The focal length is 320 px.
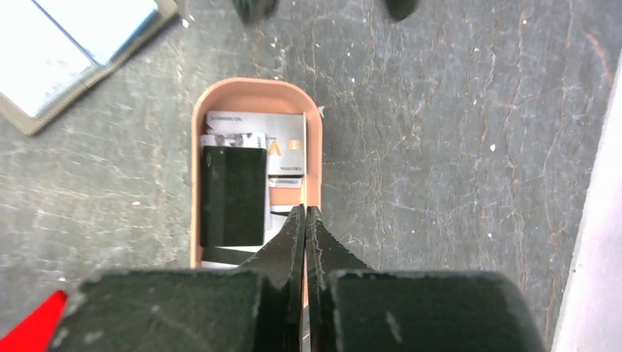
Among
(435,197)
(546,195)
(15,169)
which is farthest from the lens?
(546,195)

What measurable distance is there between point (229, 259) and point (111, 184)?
4.57 inches

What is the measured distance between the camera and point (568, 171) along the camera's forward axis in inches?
15.03

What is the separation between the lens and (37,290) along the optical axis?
0.809ft

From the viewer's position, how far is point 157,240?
0.268 m

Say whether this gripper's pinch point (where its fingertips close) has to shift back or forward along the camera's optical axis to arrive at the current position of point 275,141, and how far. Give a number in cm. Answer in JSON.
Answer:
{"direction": "forward", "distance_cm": 13.1}

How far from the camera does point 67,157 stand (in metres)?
0.254

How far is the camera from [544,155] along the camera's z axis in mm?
373

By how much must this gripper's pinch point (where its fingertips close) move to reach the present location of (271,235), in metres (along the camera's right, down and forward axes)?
(-0.032, 0.035, 0.132)

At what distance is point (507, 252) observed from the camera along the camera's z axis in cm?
35.7

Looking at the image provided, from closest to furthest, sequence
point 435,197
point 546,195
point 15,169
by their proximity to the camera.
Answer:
1. point 15,169
2. point 435,197
3. point 546,195

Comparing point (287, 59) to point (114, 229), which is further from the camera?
point (287, 59)

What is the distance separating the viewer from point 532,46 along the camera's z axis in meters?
0.372

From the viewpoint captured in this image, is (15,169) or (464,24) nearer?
(15,169)

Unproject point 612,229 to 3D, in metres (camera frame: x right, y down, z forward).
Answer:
(0.362, 0.062, 0.376)

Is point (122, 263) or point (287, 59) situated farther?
point (287, 59)

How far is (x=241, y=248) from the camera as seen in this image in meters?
0.273

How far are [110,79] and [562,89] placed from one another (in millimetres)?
489

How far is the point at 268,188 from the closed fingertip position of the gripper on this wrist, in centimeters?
13.4

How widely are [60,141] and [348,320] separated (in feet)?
0.999

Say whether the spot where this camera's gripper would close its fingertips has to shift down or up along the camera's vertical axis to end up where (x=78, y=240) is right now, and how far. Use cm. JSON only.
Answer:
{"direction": "down", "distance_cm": 3.5}

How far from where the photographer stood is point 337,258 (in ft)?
0.278

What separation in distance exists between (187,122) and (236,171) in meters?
0.062

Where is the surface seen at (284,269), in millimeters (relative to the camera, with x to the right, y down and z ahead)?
(-6, 22, 76)

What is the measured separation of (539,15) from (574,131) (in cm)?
14.7

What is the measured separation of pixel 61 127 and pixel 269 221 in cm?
18.4

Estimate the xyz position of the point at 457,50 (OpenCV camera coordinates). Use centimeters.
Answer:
(16.3, -13.9, 34.6)
